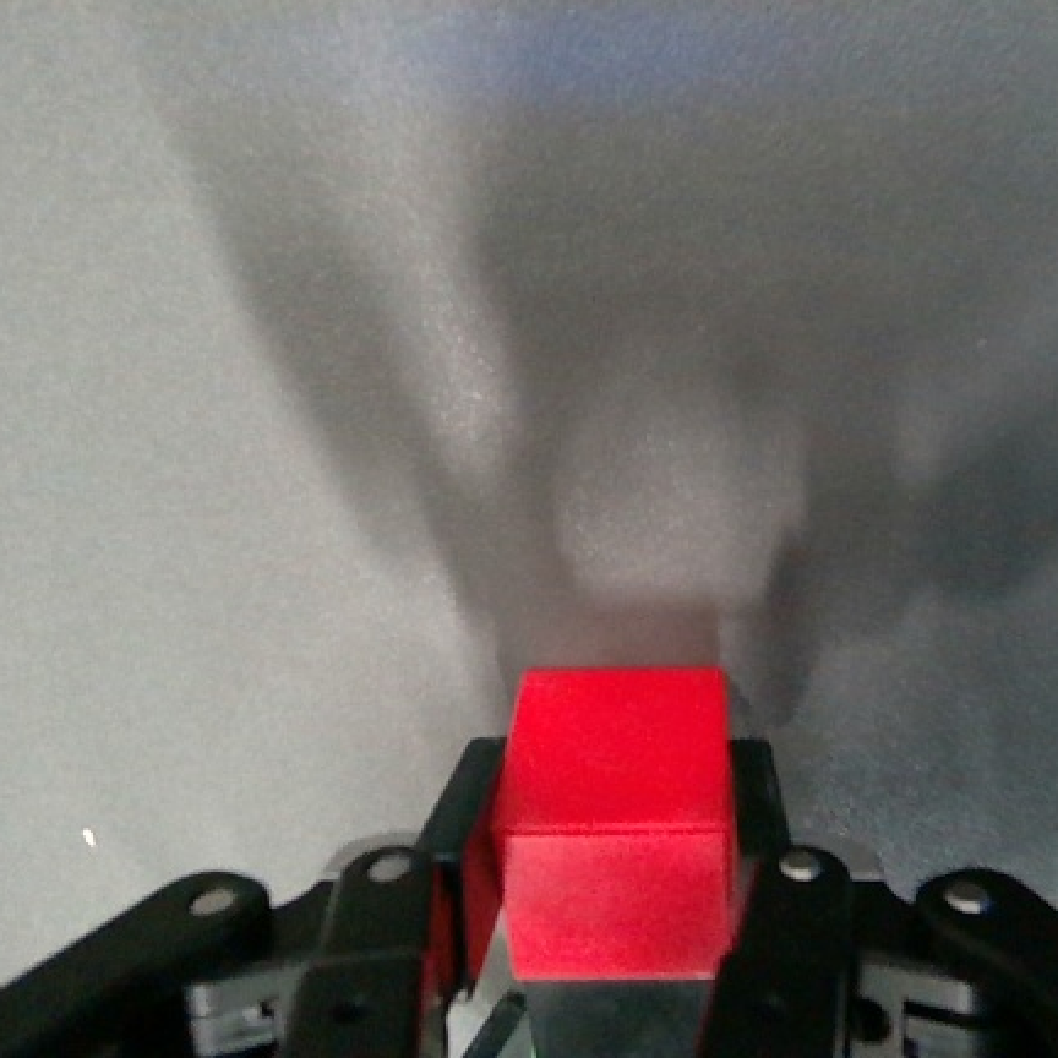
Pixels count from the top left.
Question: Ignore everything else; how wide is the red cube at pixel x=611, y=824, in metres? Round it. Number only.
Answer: 0.03

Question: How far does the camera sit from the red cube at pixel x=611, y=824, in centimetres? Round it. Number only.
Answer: 13

